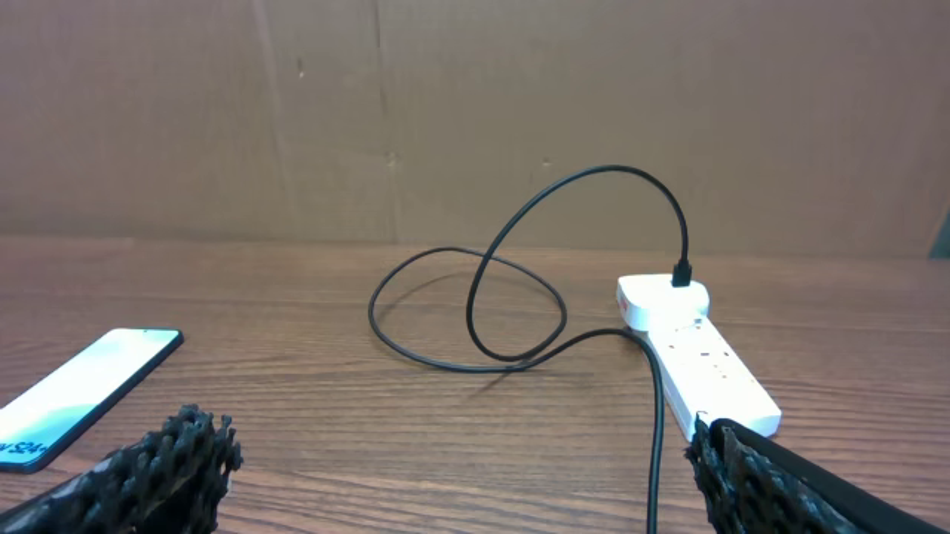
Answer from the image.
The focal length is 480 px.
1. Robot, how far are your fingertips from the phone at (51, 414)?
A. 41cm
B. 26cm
A.
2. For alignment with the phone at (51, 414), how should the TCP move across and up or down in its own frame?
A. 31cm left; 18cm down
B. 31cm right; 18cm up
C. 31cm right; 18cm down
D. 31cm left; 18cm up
A.
